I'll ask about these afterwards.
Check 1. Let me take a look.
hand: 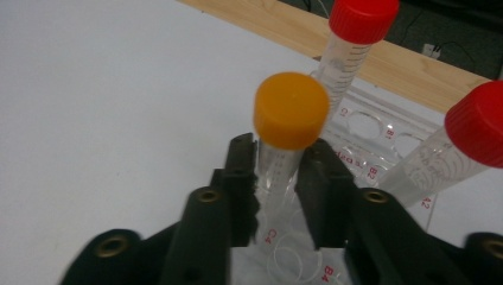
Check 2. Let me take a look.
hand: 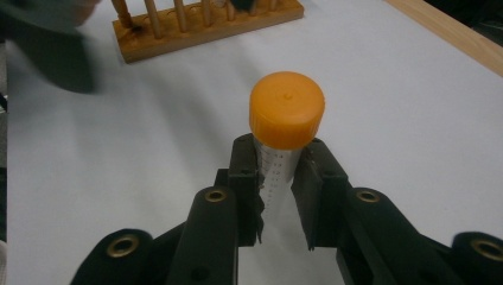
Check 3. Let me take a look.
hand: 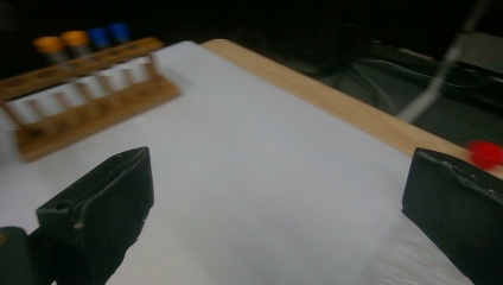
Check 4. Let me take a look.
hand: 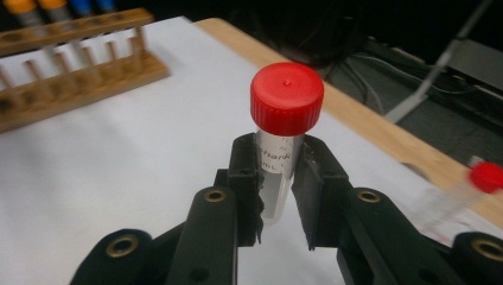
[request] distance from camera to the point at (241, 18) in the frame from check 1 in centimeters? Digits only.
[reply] 31.5
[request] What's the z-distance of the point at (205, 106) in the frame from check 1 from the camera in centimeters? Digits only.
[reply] 22.0
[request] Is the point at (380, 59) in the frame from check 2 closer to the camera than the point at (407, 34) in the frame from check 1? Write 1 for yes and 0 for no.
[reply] 1
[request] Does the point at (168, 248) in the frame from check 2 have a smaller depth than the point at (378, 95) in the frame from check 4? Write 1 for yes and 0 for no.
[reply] 1
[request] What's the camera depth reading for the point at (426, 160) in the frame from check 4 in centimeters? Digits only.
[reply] 37.8
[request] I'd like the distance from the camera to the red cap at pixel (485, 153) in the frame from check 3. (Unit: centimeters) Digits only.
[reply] 18.1
